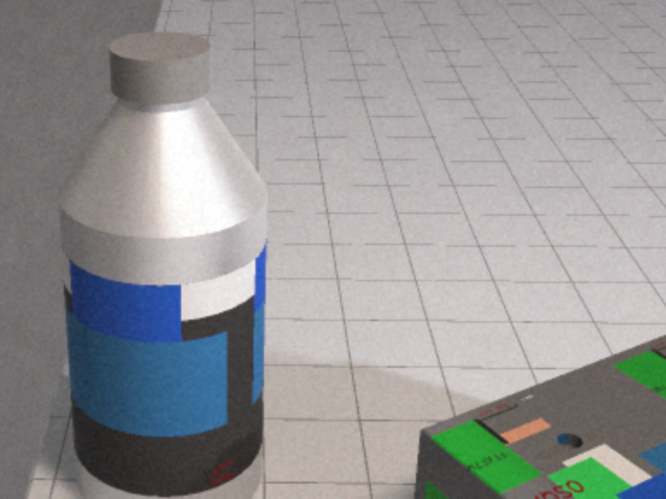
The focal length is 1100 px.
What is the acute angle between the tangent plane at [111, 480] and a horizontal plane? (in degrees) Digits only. 89
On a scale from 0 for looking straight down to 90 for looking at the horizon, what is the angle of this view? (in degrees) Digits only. 63
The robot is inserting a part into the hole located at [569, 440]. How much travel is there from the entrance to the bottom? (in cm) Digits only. 0.4
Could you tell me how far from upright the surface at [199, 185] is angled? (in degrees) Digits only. 33
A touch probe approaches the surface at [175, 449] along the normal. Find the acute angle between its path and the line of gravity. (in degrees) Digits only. 90
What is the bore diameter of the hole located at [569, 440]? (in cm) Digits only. 0.7
